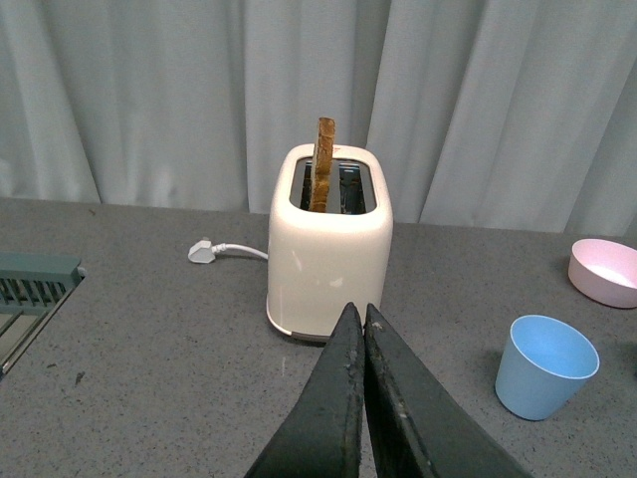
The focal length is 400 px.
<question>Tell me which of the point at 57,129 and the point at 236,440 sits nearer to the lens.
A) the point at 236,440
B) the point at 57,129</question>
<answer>A</answer>
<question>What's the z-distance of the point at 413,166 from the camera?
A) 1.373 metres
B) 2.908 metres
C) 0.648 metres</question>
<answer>C</answer>
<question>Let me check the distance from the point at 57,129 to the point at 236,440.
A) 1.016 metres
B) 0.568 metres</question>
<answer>B</answer>
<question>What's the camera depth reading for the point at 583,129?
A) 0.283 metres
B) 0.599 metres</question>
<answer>B</answer>
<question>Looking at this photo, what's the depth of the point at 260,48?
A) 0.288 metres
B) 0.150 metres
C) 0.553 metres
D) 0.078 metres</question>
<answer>C</answer>
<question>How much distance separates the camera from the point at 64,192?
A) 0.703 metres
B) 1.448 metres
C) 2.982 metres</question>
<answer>A</answer>
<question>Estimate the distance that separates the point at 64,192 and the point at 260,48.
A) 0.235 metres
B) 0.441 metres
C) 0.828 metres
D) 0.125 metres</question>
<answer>B</answer>
